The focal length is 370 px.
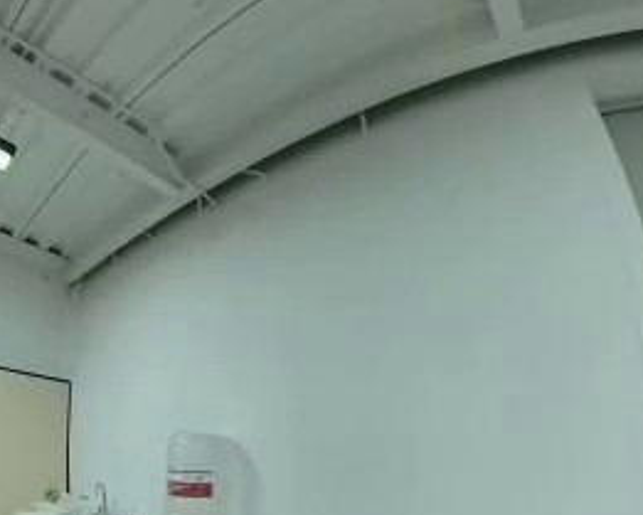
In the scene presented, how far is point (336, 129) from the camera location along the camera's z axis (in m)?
1.884

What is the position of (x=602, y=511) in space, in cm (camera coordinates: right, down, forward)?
(68.3, 59.4, 60.4)

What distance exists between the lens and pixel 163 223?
8.533ft

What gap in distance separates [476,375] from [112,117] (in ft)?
7.035

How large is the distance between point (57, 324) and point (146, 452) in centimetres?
187.5

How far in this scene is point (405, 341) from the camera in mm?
1154

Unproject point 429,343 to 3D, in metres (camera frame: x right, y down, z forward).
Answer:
(0.335, 0.261, 1.098)

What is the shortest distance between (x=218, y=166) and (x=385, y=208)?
3.324 feet

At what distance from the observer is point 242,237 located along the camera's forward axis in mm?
1933

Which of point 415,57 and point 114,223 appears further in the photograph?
point 114,223

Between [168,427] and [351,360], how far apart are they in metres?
1.091

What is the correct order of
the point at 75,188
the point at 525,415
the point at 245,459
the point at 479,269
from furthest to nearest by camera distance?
the point at 75,188
the point at 245,459
the point at 479,269
the point at 525,415

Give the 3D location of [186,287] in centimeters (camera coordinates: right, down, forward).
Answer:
(-75.5, 14.5, 207.5)

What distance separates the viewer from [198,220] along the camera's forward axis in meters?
2.302

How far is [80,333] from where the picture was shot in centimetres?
288.6

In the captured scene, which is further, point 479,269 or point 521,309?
point 479,269

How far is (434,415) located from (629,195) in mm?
916

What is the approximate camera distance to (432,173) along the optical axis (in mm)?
1405

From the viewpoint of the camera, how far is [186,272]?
2.141 metres

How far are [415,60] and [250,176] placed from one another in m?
1.069

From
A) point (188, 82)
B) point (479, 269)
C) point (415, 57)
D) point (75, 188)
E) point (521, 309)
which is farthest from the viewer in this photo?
point (75, 188)

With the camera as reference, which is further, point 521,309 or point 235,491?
point 235,491

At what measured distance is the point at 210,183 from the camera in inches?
83.79
